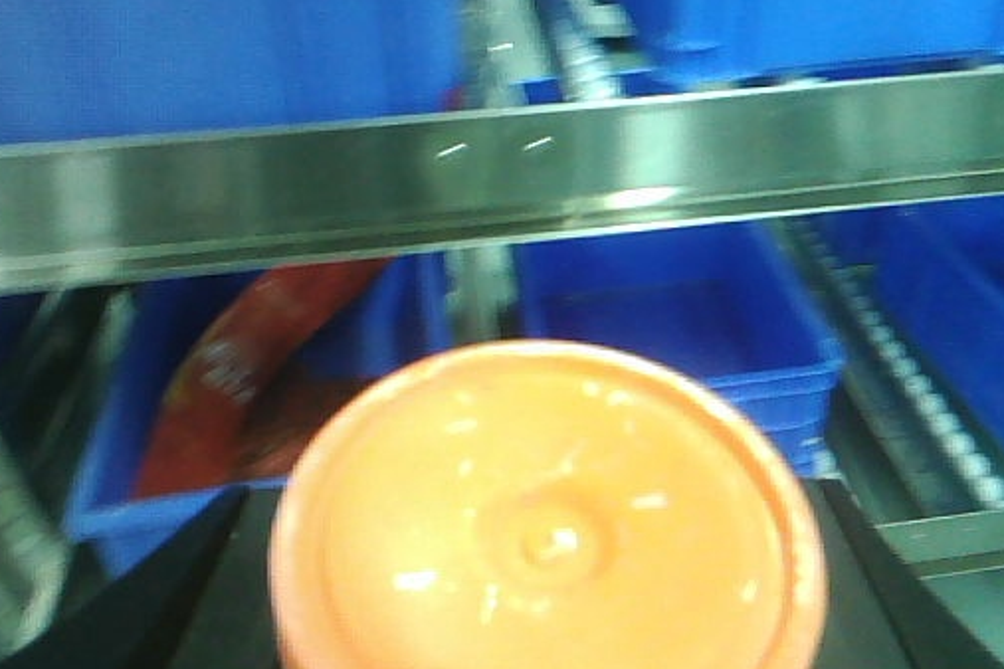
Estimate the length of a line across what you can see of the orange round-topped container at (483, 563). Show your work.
Physical span ≈ 4.8 cm
Edges: (270, 563), (824, 563)
Span in pixels = 824 − 270 = 554 px
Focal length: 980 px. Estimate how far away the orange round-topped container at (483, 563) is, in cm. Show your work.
Distance = focal length × physical span / span in pixels = 980 × 4.8 / 554 = 8.5 cm
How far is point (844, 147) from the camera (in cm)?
64.3
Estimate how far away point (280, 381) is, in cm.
105.2
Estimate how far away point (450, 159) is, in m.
0.636
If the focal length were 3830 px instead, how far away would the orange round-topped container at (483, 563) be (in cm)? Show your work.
Distance = focal length × physical span / span in pixels = 3830 × 4.8 / 554 = 33.2 cm
